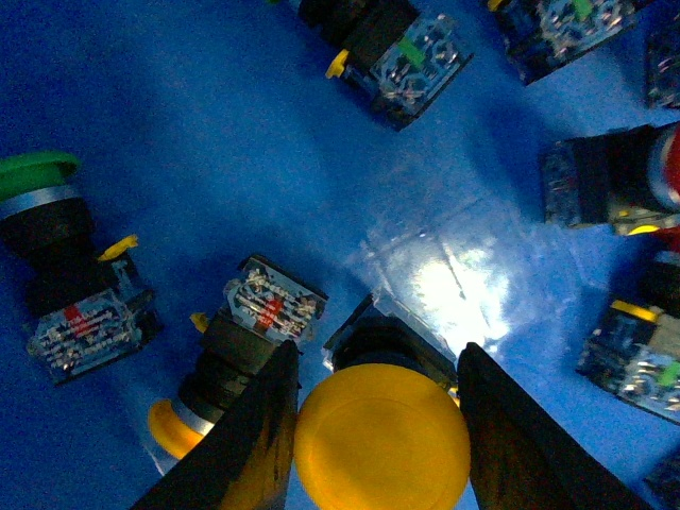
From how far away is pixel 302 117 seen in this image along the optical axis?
0.578 ft

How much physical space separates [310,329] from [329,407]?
0.228ft

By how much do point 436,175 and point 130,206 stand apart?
5.01 inches

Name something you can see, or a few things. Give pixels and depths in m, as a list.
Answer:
- yellow button (384, 437): 0.084 m

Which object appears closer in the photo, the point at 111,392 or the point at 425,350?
the point at 425,350

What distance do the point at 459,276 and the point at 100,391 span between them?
0.16 meters

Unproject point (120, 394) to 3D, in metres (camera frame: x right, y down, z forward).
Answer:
(-0.089, 0.054, 0.171)

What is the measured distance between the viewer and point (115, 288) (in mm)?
149

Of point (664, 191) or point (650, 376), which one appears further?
point (650, 376)

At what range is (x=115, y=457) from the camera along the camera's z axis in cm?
17.2

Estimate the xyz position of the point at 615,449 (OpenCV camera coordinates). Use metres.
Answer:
(0.129, 0.088, 0.196)

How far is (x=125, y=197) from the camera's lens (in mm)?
170

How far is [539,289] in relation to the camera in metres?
0.19

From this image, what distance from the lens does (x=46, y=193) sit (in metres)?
0.14

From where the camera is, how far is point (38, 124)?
16.7 centimetres

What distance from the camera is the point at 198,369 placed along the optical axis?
0.503 feet

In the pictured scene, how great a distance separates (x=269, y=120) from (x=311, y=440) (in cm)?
13.2
